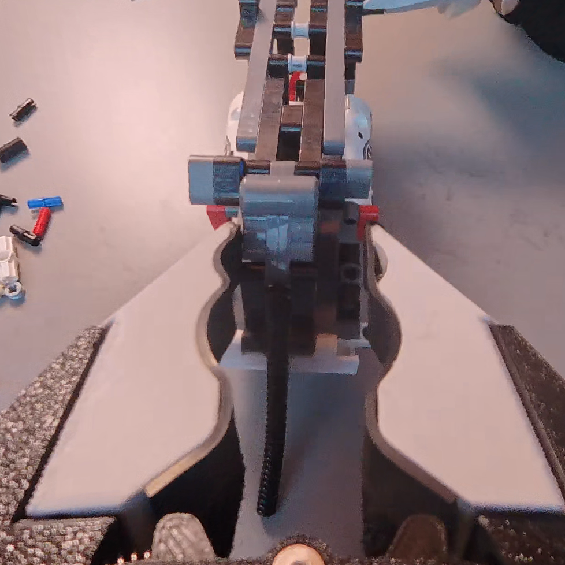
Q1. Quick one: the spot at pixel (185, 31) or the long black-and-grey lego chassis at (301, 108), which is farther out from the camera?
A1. the spot at pixel (185, 31)

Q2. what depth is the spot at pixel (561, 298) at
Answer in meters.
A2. 0.212 m

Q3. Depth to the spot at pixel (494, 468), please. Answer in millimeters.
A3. 66 mm

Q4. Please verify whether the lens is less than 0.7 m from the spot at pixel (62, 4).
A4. yes

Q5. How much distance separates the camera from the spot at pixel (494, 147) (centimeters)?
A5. 25.8 cm

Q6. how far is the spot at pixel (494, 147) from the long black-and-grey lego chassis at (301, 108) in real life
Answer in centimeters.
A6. 15.1 cm

